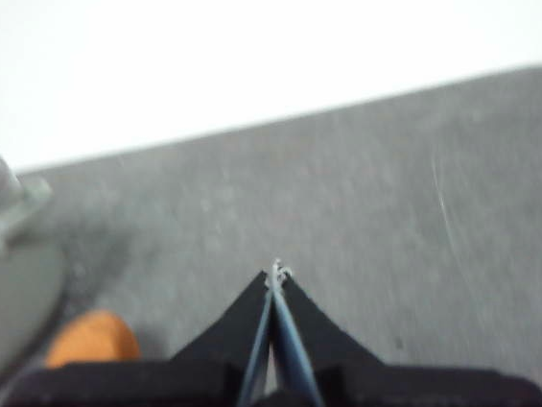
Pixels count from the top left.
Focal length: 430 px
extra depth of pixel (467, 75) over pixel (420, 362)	43.9 cm
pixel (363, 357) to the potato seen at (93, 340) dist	26.3 cm
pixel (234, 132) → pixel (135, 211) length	26.1 cm
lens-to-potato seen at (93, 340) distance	29.9 cm
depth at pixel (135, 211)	58.3 cm
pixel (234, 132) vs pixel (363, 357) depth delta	68.8 cm
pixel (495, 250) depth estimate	36.4 cm
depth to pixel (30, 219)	34.2 cm
